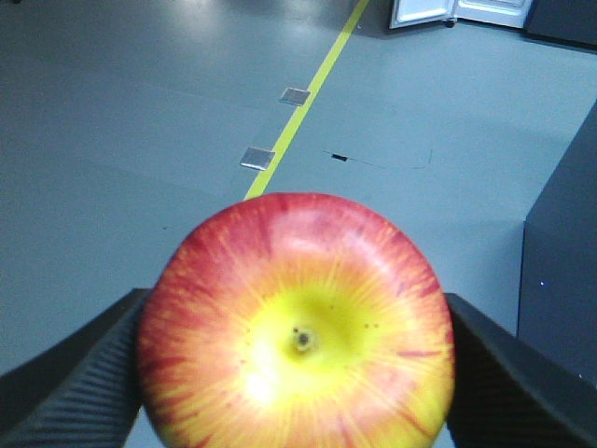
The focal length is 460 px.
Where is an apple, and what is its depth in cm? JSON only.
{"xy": [295, 326], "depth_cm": 10.5}
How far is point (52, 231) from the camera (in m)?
1.642
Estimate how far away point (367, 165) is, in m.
1.831
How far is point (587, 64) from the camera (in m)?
2.260
